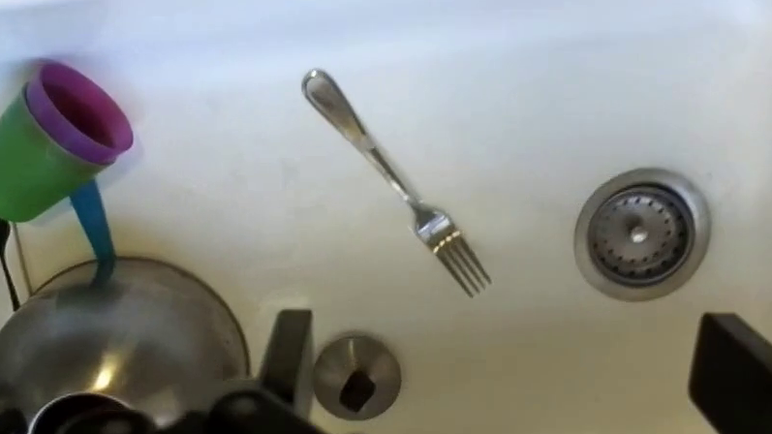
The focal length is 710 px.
[request] Across, is the drain @ (644, 222) bigger than 6.1 cm?
[reply] yep
[request] Could you work out the distance between the drain @ (644, 222) and the fork @ (442, 236), in cm?
[reply] 16.6
